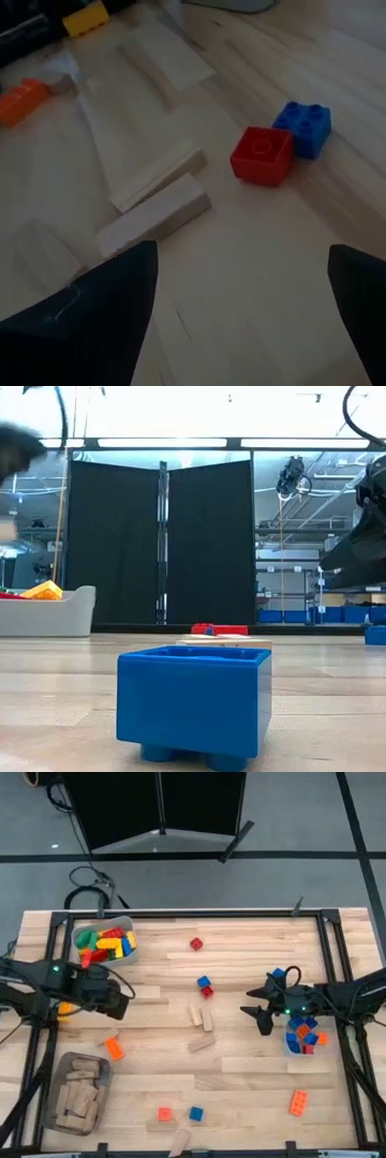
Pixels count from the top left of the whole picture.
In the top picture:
> With respect to the gripper, is the blue brick near (303, 126) located on the left or on the right?
Right for the blue brick near (303, 126).
> What advance is still needed to bring the fingertips level with the blue brick near (303, 126)? In metres, please. Round it.
Approximately 0.13 meters.
